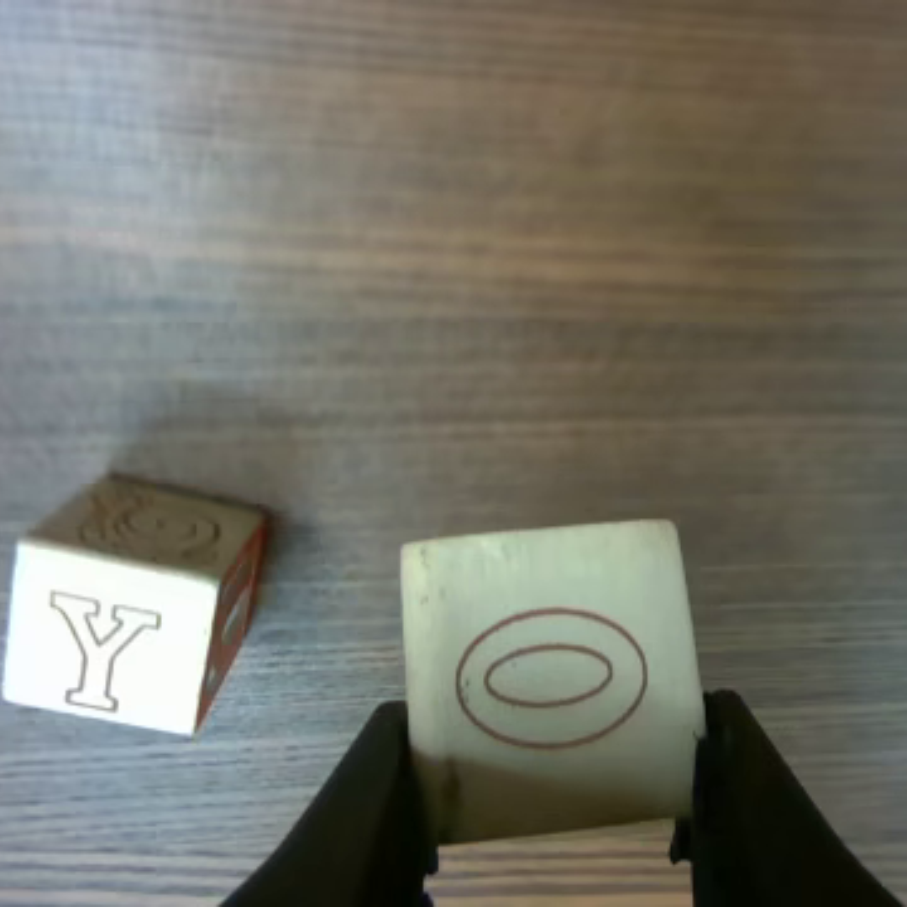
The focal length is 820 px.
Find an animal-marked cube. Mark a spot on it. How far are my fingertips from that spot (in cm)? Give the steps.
Where the fingertips would meet: pixel (552, 745), depth ~ 9.5 cm
Animal-marked cube: pixel (142, 558), depth ~ 12.7 cm
Ahead = object depth - fingertip depth = 12.7 - 9.5 = 3.2 cm
Right of the fingertips ~ -6.5 cm
Down from the fingertips ~ -1.8 cm
Total distance = sqrt(ahead**2 + right**2 + down**2) = sqrt(3.2**2 + (-6.5)**2 + (-1.8)**2) = 7.5 cm
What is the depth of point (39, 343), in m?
0.14
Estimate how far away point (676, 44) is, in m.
0.14
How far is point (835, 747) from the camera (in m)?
0.18
